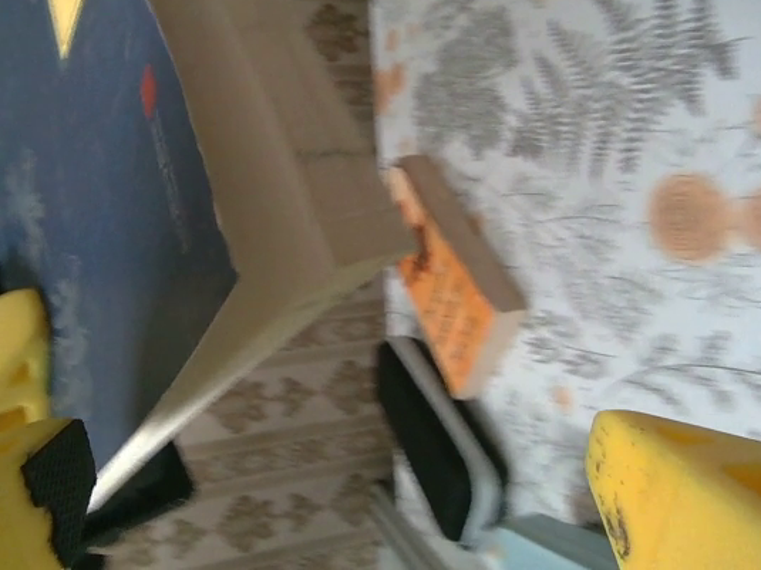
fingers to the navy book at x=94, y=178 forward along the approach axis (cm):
3.3
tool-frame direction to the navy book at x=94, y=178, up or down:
up
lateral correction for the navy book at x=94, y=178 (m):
0.047 left
